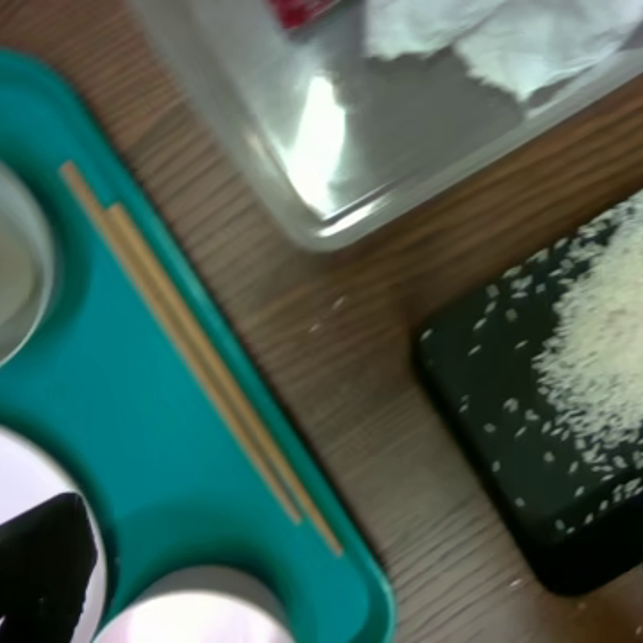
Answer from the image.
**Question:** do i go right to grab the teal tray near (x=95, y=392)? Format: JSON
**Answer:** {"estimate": false}

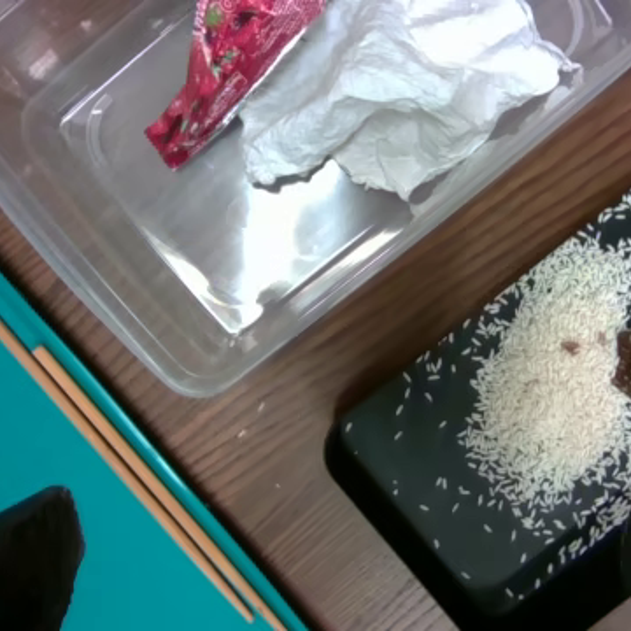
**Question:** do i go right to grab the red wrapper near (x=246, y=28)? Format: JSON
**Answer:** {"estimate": false}

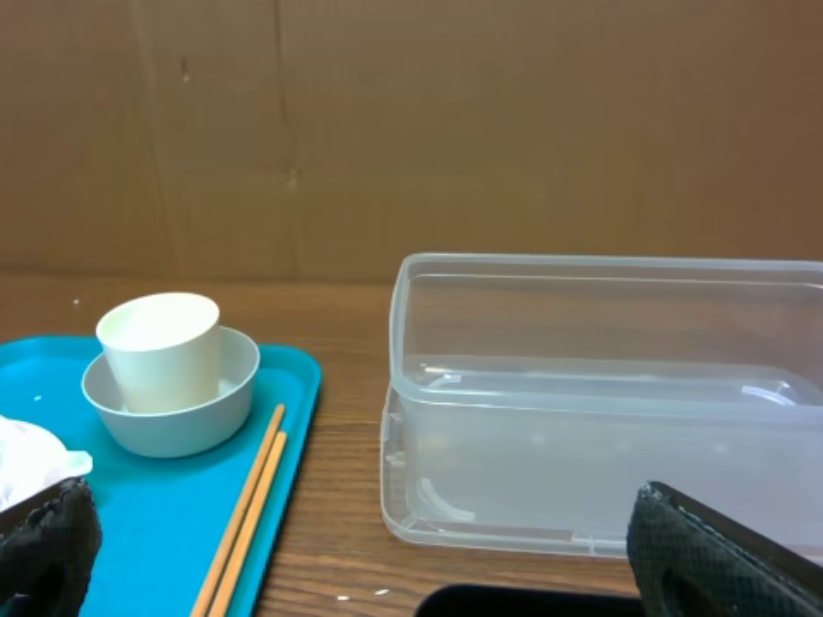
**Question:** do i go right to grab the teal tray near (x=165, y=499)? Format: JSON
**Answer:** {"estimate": false}

